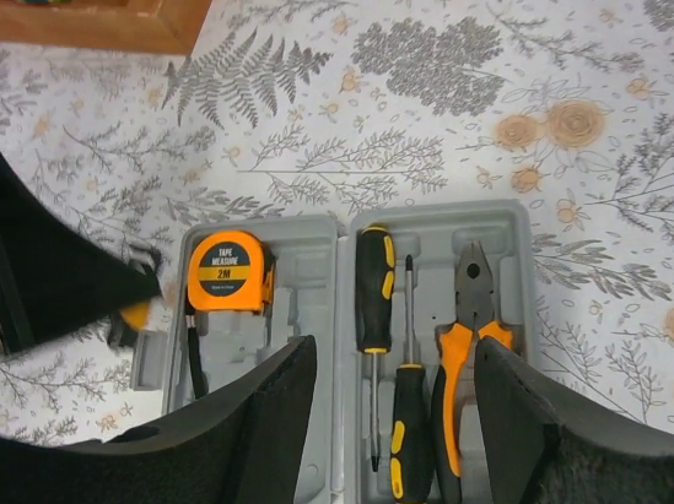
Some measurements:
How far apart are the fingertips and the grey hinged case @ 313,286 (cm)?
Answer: 20.2
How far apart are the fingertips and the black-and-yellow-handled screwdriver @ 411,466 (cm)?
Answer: 15.5
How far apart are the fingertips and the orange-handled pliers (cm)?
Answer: 17.0
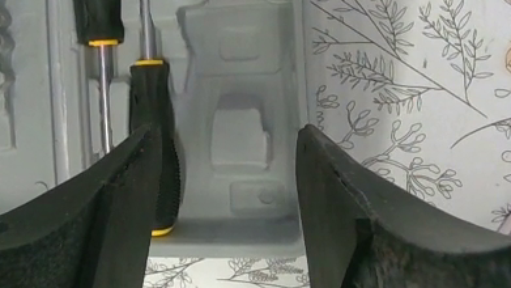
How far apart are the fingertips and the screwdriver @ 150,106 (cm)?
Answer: 10.4
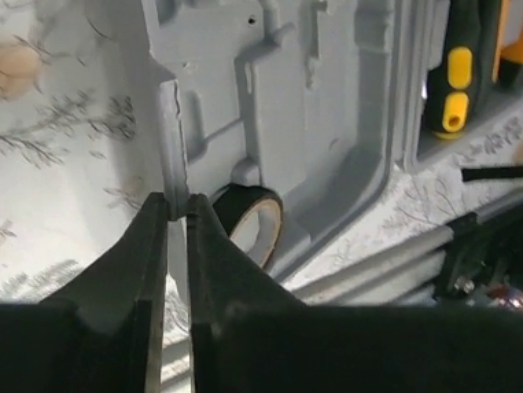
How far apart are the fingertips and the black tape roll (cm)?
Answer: 5.7
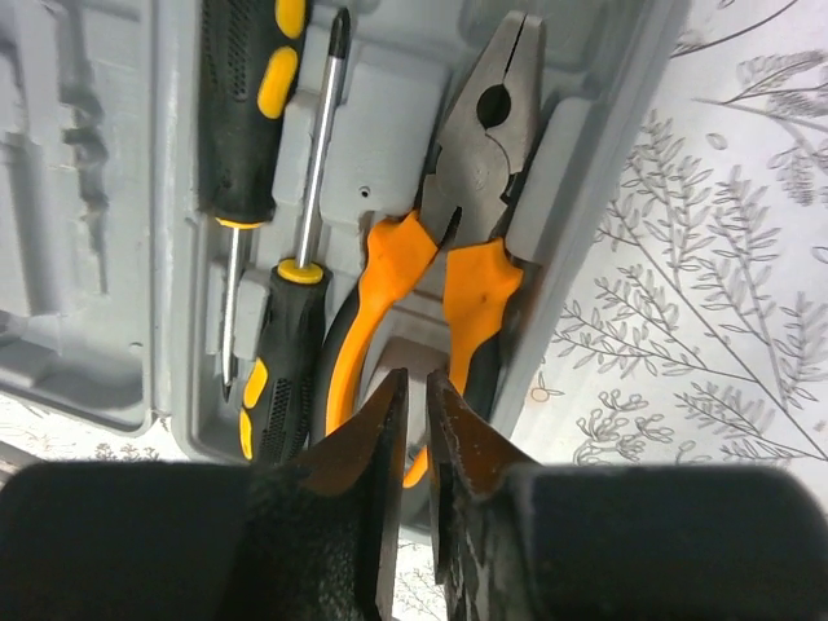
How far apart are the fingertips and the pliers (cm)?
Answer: 7.0
